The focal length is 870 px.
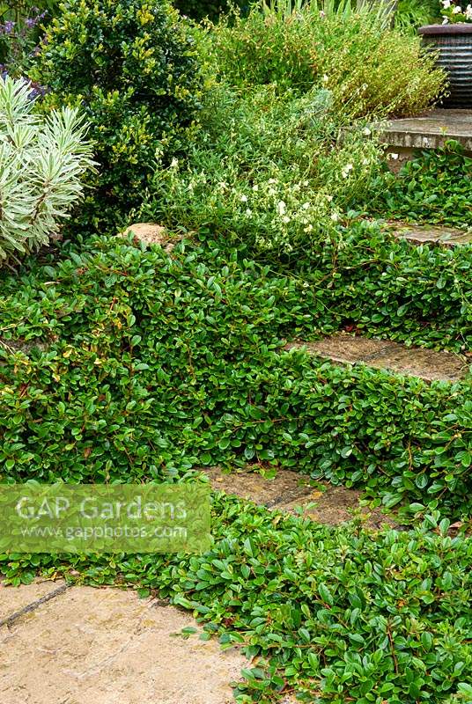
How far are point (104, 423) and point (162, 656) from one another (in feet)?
3.56

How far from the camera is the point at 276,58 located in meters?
5.96

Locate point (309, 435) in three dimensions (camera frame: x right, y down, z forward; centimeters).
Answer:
(32, 36, 375)

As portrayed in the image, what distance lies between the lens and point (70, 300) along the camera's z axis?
12.7ft

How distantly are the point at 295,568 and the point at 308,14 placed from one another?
193 inches

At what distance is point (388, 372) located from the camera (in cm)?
364

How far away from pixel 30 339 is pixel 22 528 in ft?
2.68

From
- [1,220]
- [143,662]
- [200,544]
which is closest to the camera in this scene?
[143,662]

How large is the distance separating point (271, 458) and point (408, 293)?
3.37ft

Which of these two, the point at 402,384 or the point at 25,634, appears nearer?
the point at 25,634

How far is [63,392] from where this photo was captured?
3.55 m

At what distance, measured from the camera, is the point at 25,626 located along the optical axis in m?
2.85

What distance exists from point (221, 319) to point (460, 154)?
6.77 feet

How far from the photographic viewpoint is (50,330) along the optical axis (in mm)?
3686

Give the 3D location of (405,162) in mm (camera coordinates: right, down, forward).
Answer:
(1050, -1176, 5406)

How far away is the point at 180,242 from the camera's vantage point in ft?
14.4

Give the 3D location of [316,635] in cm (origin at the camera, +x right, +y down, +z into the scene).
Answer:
(24, 85, 262)

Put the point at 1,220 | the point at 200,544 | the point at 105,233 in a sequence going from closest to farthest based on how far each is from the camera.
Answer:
the point at 200,544 < the point at 1,220 < the point at 105,233

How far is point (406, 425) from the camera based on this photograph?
346cm

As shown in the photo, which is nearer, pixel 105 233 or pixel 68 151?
pixel 68 151

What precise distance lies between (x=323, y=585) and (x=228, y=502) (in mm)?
749

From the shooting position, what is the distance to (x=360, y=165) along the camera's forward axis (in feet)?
16.6

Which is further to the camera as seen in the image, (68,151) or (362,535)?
(68,151)
